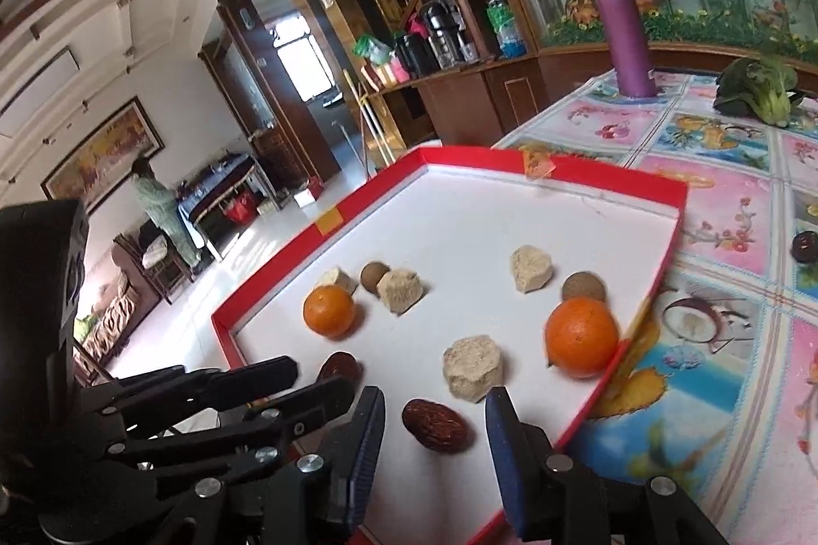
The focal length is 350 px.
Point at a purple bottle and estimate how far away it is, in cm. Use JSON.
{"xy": [631, 57], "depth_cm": 34.8}
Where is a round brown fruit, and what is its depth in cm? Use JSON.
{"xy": [580, 285], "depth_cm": 16.0}
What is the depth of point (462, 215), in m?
0.268
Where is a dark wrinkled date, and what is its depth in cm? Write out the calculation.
Location: (437, 427)
Edges: (402, 413), (470, 440)
Size in the image = √((470 − 402)² + (440 − 413)²) = 73 px
Actual size ≈ 3.1 cm
Depth = focal length × actual size ÷ size in the image = 350 × 3.1 ÷ 73 = 14.9 cm
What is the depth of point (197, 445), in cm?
8.8
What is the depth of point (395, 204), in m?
0.322
